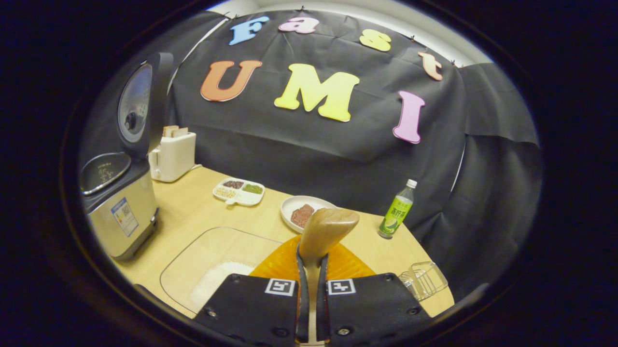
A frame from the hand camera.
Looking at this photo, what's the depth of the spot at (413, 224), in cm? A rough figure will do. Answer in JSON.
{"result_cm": 72}
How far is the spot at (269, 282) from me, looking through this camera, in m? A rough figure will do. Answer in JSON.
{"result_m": 0.06}
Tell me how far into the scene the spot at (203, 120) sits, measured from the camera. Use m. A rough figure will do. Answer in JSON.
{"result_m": 0.54}
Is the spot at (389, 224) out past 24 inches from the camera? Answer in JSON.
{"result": false}
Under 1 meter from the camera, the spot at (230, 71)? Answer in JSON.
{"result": true}
